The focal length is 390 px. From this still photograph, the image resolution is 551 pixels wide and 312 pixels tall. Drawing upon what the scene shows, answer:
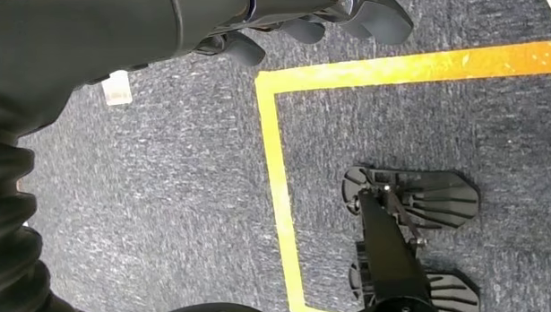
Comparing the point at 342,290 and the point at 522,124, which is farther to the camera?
the point at 342,290

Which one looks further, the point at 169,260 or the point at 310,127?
the point at 169,260

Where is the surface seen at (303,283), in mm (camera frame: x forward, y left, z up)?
(869, -63, -282)

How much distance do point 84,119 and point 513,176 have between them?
1.184 m

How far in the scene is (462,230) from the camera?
2.096 ft

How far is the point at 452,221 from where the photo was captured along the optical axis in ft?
2.098

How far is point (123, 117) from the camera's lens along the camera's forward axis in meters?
1.134

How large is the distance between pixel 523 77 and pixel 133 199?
1.036m

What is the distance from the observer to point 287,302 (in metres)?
0.906

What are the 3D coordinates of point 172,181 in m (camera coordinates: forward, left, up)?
(1.059, 0.270, -0.067)

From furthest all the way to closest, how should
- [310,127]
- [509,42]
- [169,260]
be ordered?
[169,260] > [310,127] > [509,42]

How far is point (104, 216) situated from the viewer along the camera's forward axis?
129.2cm

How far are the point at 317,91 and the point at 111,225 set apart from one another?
0.865 m

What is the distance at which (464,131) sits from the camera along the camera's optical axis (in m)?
0.604

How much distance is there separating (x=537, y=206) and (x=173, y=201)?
84.5 cm

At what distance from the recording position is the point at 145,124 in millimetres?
1079

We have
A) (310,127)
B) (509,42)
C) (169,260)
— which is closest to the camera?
(509,42)

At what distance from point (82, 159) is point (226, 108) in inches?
25.94

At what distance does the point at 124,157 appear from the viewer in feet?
3.813

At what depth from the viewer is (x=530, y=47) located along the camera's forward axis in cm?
52.4

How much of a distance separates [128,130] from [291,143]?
1.813ft

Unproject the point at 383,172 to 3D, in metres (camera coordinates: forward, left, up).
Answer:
(0.675, -0.192, -0.029)

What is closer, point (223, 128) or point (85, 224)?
point (223, 128)
